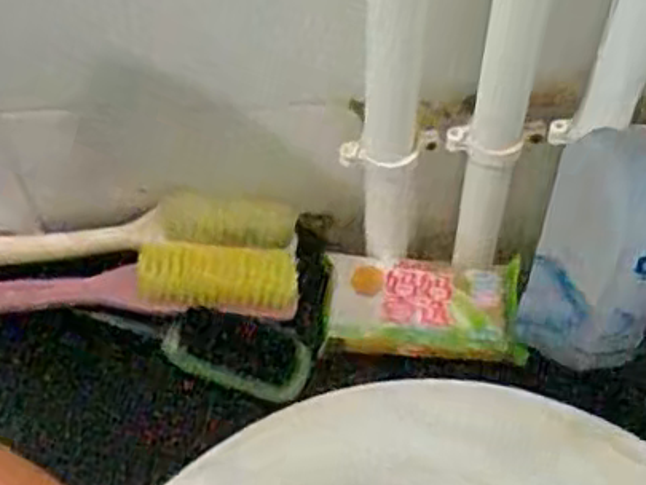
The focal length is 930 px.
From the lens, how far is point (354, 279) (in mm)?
536

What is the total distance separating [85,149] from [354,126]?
149 mm

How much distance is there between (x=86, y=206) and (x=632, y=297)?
311mm

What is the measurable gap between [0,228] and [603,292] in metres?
0.348

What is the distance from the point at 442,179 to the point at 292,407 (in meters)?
0.150

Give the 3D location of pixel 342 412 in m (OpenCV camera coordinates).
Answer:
(0.010, 0.091, 0.498)

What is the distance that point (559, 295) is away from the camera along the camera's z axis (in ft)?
1.591

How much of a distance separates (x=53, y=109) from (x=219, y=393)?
0.178 meters

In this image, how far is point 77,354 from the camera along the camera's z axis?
532mm

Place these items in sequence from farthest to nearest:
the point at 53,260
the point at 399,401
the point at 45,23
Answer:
the point at 53,260 → the point at 399,401 → the point at 45,23

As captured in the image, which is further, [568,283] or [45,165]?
[45,165]

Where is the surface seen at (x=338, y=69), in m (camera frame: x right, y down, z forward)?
(0.008, -0.088, 0.473)

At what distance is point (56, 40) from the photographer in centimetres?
45.6

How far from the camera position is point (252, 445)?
1.616 feet

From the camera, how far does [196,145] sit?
519 mm

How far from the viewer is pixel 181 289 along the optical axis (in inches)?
21.11

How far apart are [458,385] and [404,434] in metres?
0.040

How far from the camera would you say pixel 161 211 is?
1.795 feet

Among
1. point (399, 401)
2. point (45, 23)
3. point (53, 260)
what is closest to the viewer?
point (45, 23)

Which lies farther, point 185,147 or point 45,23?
point 185,147

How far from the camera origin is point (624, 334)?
0.488 meters

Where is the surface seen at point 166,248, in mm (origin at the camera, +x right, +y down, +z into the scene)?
(-90, 3, 544)

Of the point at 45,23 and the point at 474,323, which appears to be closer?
the point at 45,23
